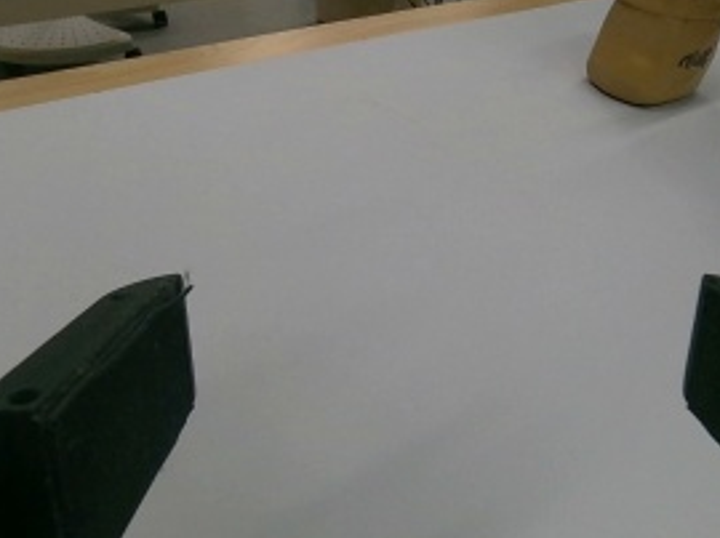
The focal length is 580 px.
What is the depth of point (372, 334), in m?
0.232
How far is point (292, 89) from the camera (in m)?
0.391
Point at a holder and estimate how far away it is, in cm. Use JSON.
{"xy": [665, 30], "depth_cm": 36.3}
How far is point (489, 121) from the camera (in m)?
0.369
